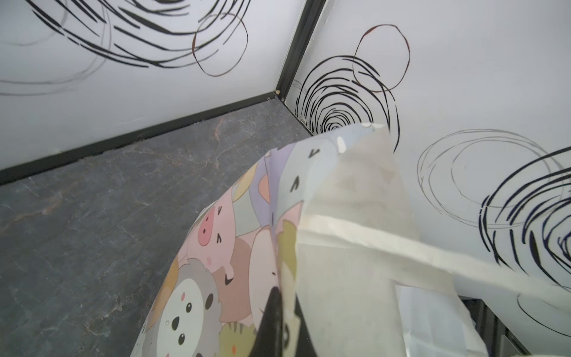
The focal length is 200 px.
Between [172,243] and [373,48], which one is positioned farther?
[373,48]

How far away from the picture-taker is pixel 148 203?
32.8cm

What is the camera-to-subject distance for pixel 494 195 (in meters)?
0.379

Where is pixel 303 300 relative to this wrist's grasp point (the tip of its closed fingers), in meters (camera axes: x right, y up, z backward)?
(0.011, -0.010, -0.011)

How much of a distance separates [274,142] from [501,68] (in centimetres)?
41.3

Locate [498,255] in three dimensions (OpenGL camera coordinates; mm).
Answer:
(447, -145, -414)

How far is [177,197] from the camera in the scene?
35.0 centimetres

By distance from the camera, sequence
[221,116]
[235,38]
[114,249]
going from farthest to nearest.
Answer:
[221,116], [235,38], [114,249]

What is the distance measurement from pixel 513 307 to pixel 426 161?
1.155 feet

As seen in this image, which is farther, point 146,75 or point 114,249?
point 146,75

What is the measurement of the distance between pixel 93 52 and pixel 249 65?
28.9 centimetres

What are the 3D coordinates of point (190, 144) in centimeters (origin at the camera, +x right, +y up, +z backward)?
(-19.1, 6.9, -40.8)

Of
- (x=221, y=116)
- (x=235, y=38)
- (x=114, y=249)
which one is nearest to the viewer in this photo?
(x=114, y=249)

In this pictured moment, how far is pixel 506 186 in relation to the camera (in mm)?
362

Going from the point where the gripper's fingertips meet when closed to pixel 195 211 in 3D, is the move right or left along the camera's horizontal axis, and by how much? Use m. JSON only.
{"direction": "left", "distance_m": 0.154}

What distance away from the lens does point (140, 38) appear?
0.997 ft

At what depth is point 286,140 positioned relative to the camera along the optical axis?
512mm

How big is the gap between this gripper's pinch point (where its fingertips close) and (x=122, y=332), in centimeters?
28.2

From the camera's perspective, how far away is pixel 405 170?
0.477m

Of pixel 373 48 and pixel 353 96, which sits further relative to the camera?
pixel 353 96

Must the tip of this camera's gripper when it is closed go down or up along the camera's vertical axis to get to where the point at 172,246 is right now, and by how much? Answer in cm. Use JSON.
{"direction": "down", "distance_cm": 4.5}

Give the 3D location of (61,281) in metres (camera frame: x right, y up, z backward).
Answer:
(-0.280, -0.119, -0.250)

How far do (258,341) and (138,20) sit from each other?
40.0cm

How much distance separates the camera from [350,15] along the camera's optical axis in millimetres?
428

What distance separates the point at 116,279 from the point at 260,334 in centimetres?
30.8

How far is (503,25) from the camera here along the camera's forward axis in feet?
0.969

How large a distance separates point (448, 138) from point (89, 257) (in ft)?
2.061
